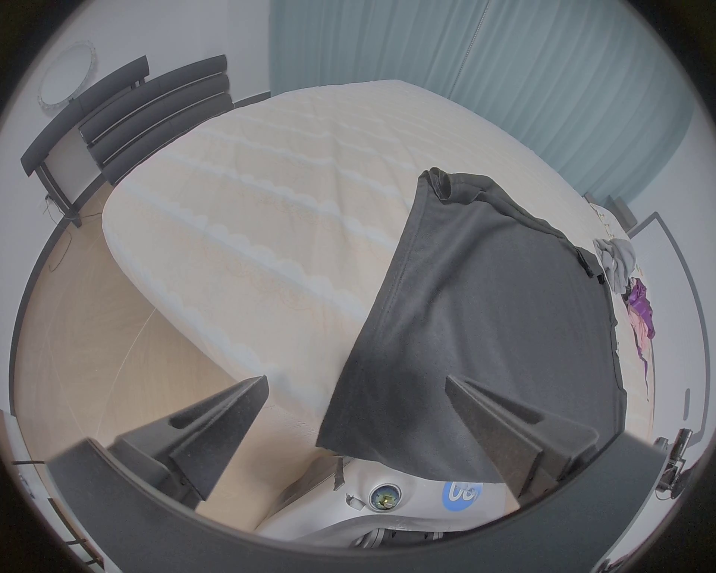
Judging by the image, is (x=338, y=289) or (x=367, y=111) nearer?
(x=338, y=289)

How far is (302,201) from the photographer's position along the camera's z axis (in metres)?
0.19

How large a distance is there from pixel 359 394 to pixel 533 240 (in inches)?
13.56

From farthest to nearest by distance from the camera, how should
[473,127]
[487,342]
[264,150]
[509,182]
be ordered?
[473,127]
[509,182]
[264,150]
[487,342]

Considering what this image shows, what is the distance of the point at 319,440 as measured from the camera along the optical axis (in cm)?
11.4

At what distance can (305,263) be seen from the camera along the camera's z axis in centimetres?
15.9

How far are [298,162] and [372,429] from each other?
29.0 centimetres

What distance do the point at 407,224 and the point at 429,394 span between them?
0.16 metres

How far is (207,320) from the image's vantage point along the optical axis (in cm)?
13.0

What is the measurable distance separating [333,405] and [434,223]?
201mm

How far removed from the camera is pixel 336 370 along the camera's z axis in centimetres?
13.1

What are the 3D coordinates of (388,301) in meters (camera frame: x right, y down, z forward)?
(0.026, 0.012, 0.157)

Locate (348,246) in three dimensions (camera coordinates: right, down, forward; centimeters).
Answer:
(-0.8, -3.6, 17.4)

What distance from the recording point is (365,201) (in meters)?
0.20

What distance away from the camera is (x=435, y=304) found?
0.16 m

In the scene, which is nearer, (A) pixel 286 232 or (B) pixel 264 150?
(A) pixel 286 232

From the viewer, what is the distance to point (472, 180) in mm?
220

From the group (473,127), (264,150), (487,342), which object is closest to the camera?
(487,342)

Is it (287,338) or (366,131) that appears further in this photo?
(366,131)

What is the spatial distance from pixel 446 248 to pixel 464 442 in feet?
0.59

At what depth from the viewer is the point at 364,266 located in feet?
0.55

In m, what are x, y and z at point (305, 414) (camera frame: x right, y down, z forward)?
(-0.037, 0.090, 0.119)

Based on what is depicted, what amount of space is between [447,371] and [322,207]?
0.19 m
